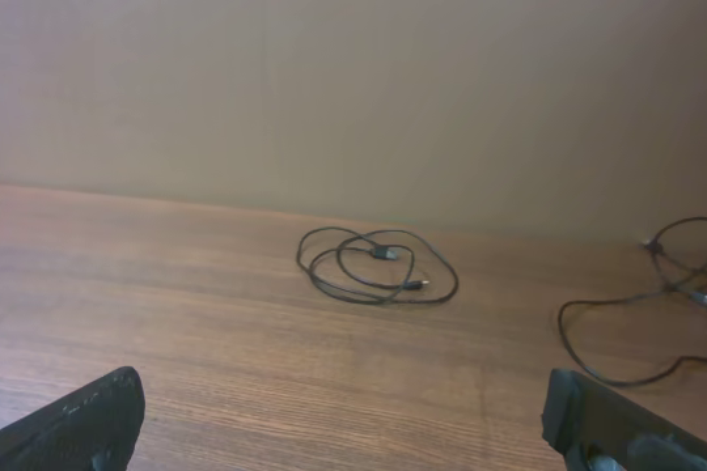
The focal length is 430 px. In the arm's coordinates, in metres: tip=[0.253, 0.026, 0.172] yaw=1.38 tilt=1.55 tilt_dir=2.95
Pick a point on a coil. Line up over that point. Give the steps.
Coil: pixel (375, 266)
Spot straight below the gripper: below the picture
Gap right in the picture ≈ 0.036 m
Gap up in the picture ≈ 0.381 m
Picture right, in the arm's axes = (cos(yaw), sin(yaw)) = (cos(1.38), sin(1.38)) = (0.190, 0.982)
Picture up, in the arm's axes = (-sin(yaw), cos(yaw)) = (-0.982, 0.190)
Move = gap right × picture right + gap up × picture up = 0.036 × (0.190, 0.982) + 0.381 × (-0.982, 0.190) = (-0.367, 0.108) m
Goal = tip + move = (0.253, 0.026) + (-0.367, 0.108) = (-0.114, 0.134) m
Length of the move = √((-0.367)² + 0.108²) = 0.383 m
Lined up before the move (within 0.02 m)? 0.383 ≥ 0.02, so no
